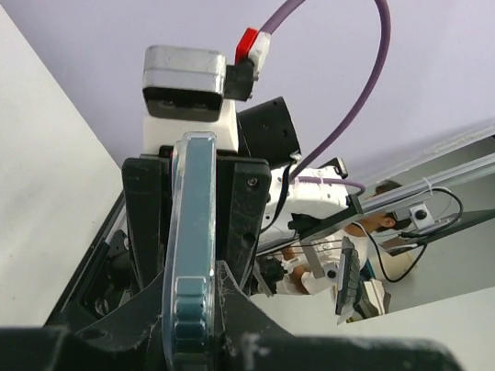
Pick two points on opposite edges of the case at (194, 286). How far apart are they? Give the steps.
Physical span ≈ 1.2 cm
Endpoints: (162, 286), (214, 286)
Span in pixels = 214 - 162 = 52 px
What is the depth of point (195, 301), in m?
0.081
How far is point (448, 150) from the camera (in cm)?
83.3
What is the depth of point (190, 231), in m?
0.093
